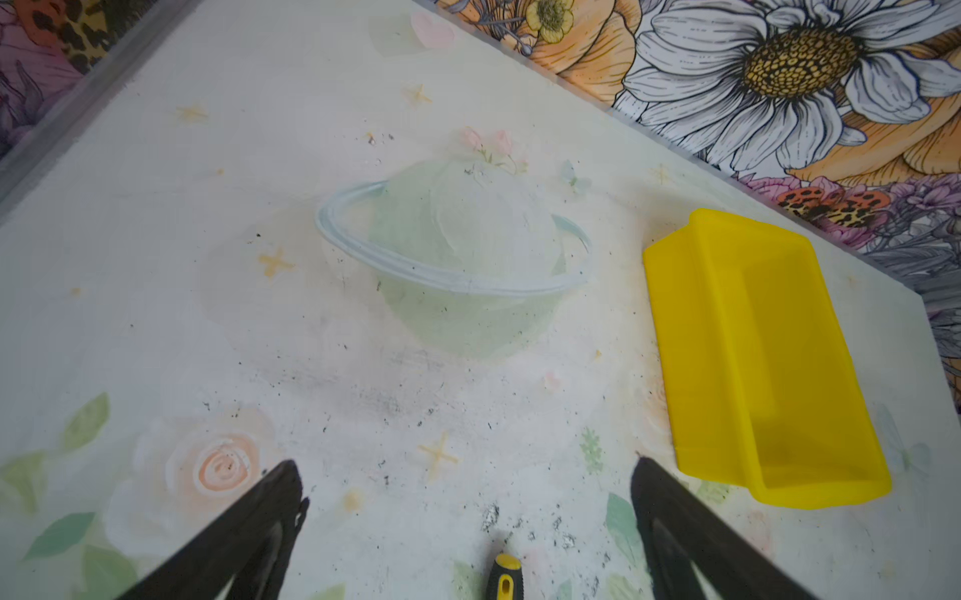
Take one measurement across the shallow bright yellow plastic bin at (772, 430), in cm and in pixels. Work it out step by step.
Real span ≈ 19.1 cm
Opposite edges: (666, 393), (842, 335)
Span in the image = √((842 - 666)² + (393 - 335)²) = 185 px
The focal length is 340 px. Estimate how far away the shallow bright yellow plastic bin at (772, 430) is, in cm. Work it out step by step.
Depth = focal length · real span / span in the image = 340 · 19.1 / 185 = 35.1 cm
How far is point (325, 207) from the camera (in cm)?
28.4
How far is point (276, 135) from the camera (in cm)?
28.9
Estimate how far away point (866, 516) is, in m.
0.386
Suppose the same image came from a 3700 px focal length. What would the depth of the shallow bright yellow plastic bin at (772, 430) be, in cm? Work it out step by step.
Depth = focal length · real span / span in the image = 3700 · 19.1 / 185 = 382.0 cm
